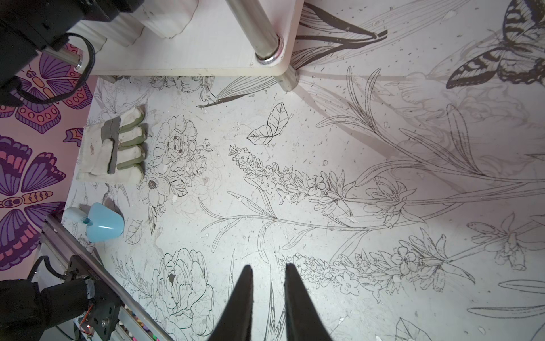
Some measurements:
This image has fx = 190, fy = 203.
Input: How far is the blue scoop from my fingertips?
Output: 42 cm in a straight line.
